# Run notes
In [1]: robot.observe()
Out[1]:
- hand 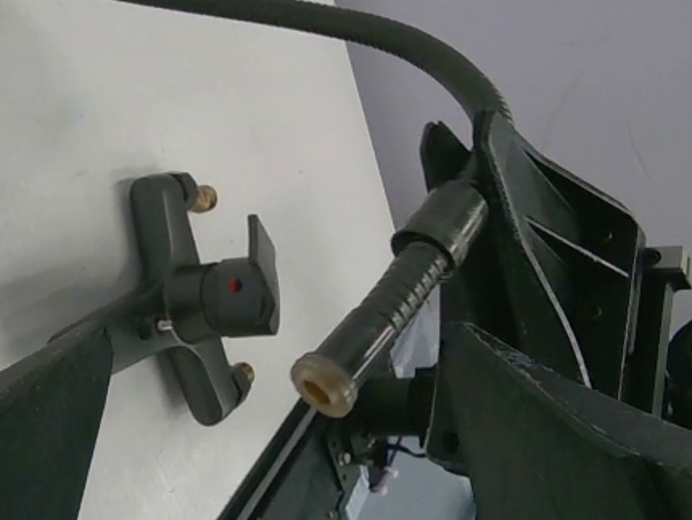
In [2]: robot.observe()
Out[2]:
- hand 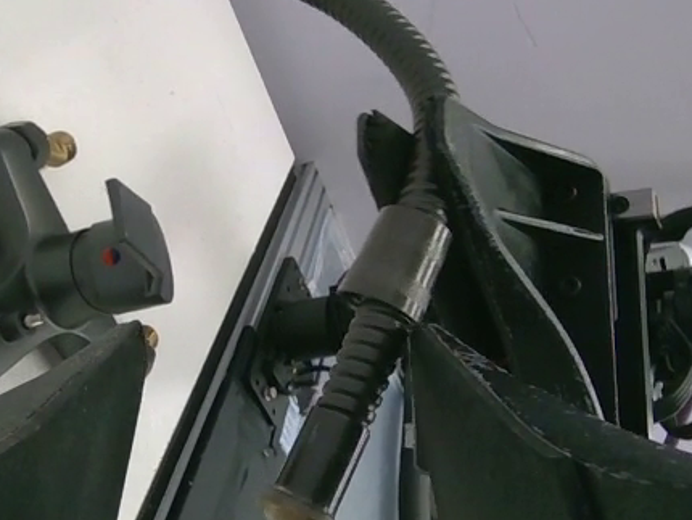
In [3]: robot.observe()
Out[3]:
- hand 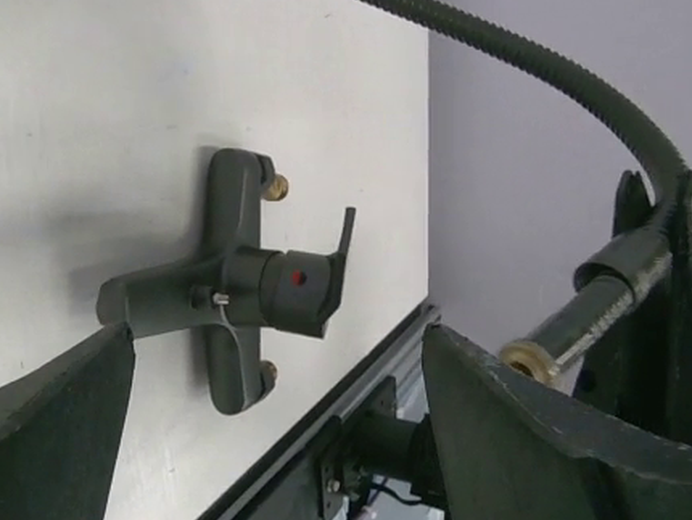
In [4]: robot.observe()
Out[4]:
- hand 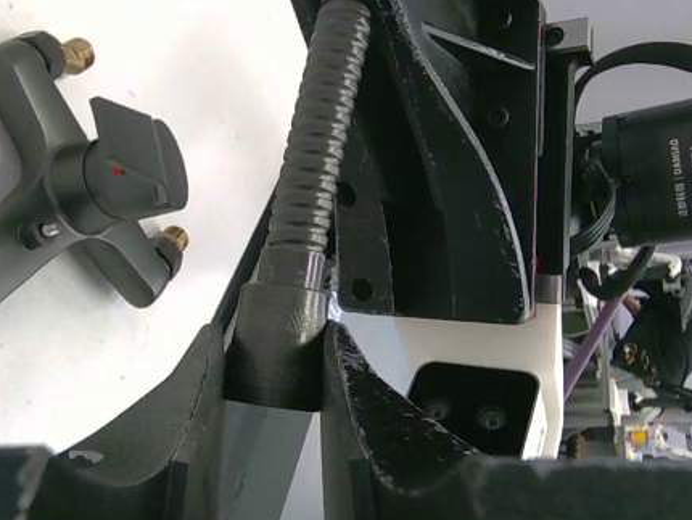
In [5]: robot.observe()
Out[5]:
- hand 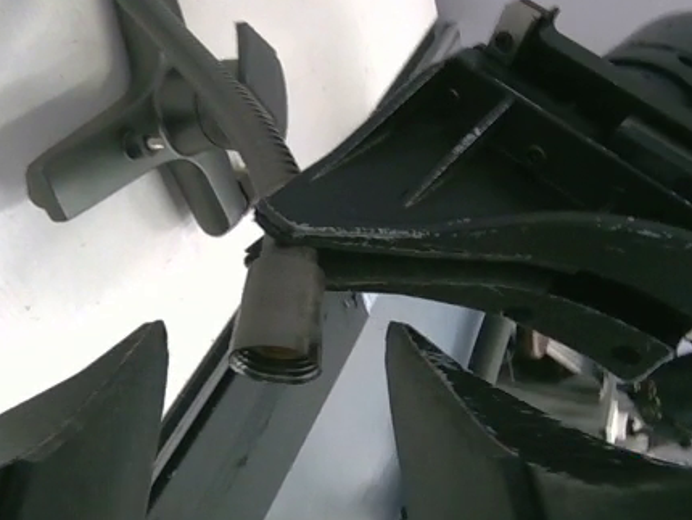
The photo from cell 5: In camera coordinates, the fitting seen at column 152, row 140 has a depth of 32.1 cm.
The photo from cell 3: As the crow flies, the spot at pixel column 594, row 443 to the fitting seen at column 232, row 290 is 30.4 cm.
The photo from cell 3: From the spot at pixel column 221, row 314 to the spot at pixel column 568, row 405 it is 29.2 cm.
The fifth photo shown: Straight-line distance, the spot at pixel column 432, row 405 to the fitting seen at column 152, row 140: 26.1 cm.
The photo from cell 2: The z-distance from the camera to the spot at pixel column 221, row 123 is 64.1 cm.
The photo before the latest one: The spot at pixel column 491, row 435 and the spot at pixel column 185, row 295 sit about 31.4 cm from each other.
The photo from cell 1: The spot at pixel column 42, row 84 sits 35.7 cm from the camera.
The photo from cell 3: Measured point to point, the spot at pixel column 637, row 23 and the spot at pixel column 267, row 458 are 63.2 cm apart.
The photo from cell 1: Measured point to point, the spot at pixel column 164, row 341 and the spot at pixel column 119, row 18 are 22.7 cm apart.
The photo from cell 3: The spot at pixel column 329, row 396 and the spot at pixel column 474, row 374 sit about 52.2 cm from each other.
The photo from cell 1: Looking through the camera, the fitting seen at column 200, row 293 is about 37.8 cm away.
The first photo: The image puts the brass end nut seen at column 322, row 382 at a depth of 15.1 cm.
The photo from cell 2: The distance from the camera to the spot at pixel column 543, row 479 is 7.4 cm.
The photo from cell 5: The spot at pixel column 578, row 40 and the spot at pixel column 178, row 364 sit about 65.6 cm from each other.
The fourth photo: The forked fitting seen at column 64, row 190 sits 32.4 cm from the camera.
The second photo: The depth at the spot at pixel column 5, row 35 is 37.1 cm.
